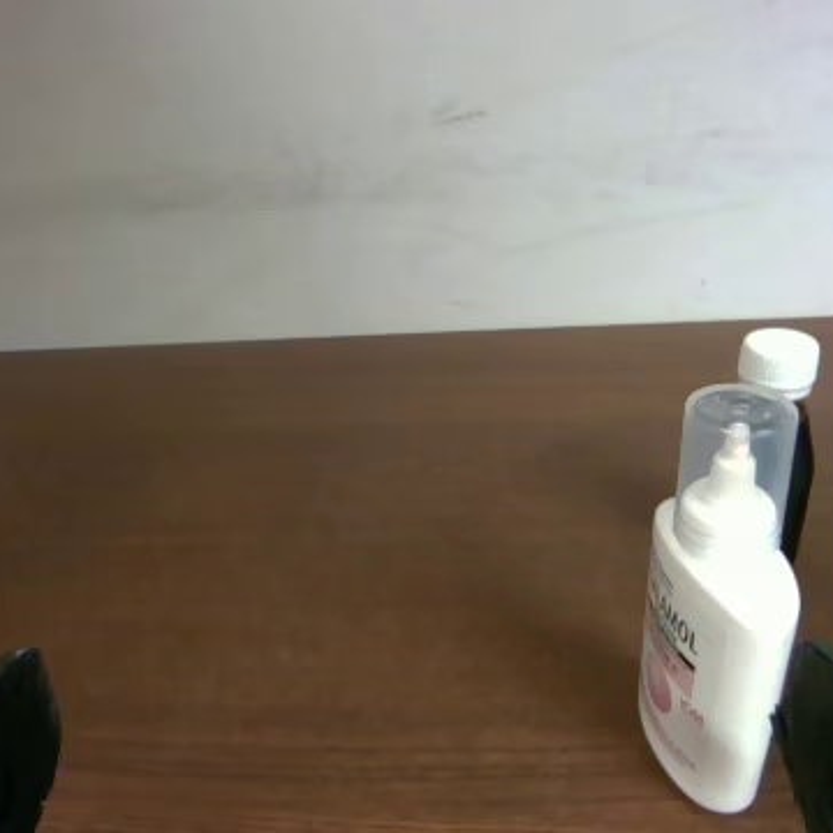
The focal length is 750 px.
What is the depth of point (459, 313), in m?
0.622
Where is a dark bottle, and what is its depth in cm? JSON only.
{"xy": [780, 350], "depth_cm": 30.5}
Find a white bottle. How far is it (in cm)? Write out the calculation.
Pixel: (725, 591)
Endpoints: (648, 609), (793, 624)
Size in pixels = √((793 - 648)² + (624 - 609)²) = 146 px
Real size ≈ 4.6 cm
Depth = focal length · real size / size in pixels = 750 · 4.6 / 146 = 23.6 cm
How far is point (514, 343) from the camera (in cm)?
60.1
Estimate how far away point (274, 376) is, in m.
0.588
